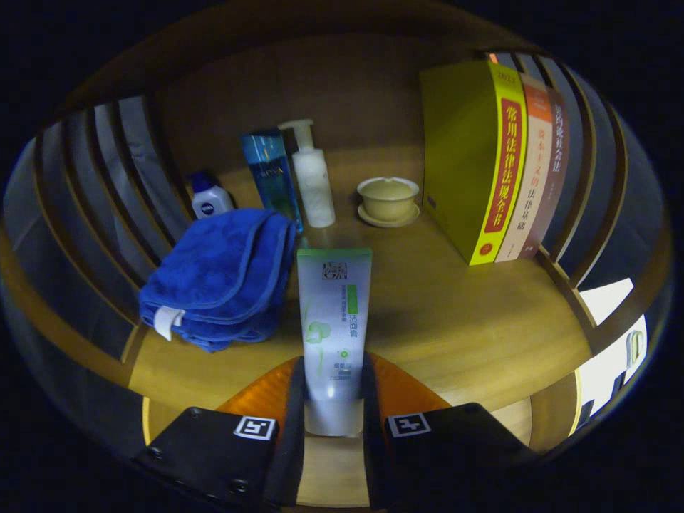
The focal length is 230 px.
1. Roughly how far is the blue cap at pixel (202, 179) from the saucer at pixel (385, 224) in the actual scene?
Around 294 millimeters.
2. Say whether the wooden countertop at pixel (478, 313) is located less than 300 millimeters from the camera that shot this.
yes
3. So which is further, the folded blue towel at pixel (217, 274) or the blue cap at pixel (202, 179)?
The blue cap is further away.
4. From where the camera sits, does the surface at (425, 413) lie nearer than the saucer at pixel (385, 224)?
yes
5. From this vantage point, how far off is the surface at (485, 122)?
It's about 150 millimeters away.
